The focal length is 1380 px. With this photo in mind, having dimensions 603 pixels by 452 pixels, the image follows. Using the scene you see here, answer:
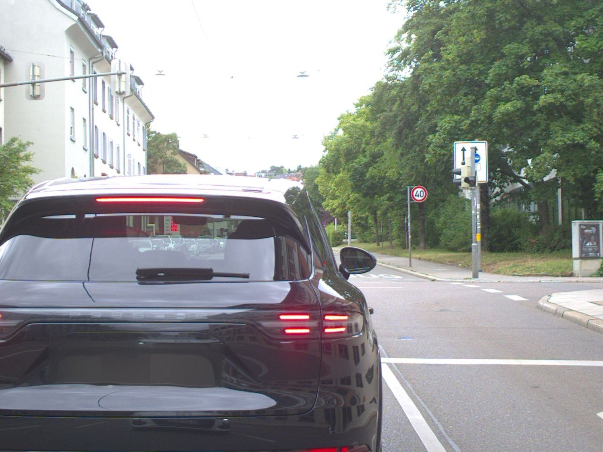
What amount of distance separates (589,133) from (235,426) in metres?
36.0

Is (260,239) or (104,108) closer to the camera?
(260,239)

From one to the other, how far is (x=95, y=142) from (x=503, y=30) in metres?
34.9

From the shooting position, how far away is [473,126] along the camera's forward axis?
43.8 metres

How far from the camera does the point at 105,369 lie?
5.35 metres

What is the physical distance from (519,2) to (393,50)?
21.3 m

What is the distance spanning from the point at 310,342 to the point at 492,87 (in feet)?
136

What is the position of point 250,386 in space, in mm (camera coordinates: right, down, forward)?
(-199, 628, 5422)

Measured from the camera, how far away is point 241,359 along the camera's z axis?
5.31 m

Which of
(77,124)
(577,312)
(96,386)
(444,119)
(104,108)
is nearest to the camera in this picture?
(96,386)

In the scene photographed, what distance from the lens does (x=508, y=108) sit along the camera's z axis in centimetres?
4188

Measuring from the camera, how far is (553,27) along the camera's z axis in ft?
136

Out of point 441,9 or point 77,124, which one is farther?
point 77,124

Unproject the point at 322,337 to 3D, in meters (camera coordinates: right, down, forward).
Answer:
(0.08, 0.44, 5.53)

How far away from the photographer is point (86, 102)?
70.9 metres

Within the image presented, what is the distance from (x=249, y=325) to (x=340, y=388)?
16.8 inches

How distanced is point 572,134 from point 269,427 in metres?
35.9

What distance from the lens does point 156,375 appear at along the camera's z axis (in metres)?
5.36

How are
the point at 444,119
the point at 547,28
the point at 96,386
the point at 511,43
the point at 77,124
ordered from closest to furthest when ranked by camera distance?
the point at 96,386, the point at 547,28, the point at 511,43, the point at 444,119, the point at 77,124

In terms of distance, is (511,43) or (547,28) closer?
(547,28)

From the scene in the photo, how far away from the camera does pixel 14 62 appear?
67.7 metres

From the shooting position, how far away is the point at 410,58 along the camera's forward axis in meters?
53.0

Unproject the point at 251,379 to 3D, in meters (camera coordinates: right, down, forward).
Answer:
(-0.19, 0.58, 5.31)
